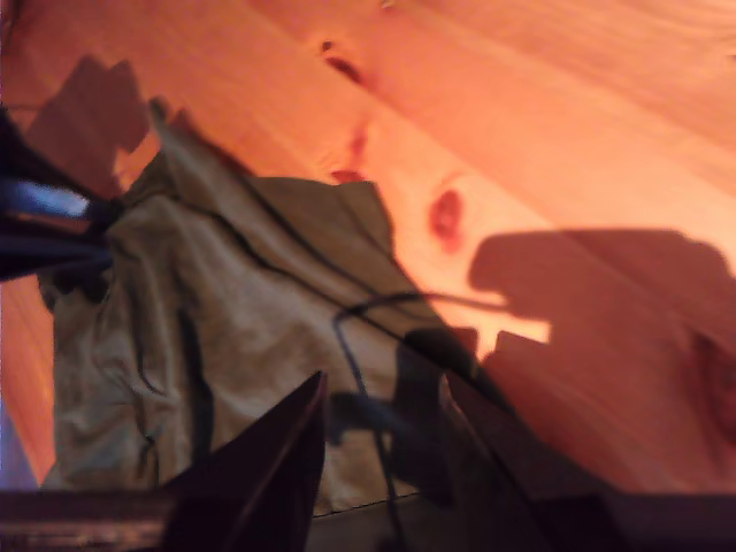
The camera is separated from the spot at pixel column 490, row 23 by 258 millimetres.
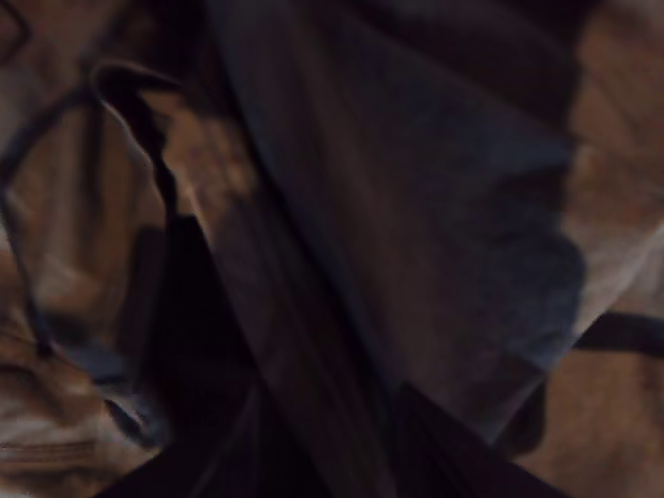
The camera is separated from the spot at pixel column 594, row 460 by 162 millimetres.
